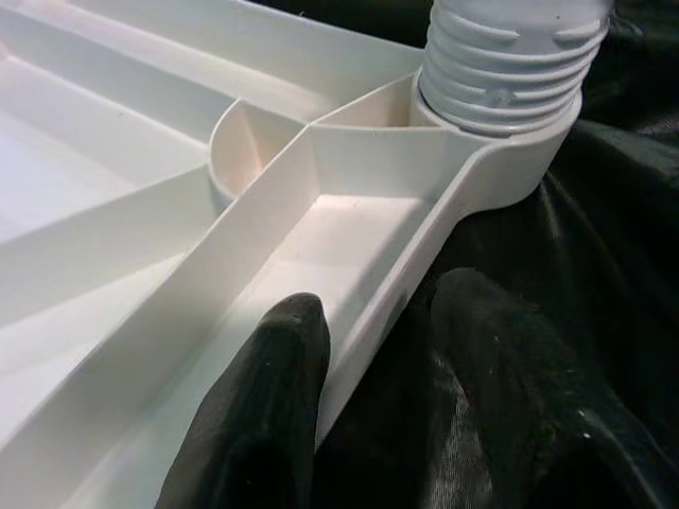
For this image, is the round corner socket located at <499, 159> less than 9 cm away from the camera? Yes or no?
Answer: No
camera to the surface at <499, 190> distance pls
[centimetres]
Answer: 15.6
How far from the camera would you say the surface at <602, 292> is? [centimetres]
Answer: 15.2
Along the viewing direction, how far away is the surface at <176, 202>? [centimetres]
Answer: 14.9
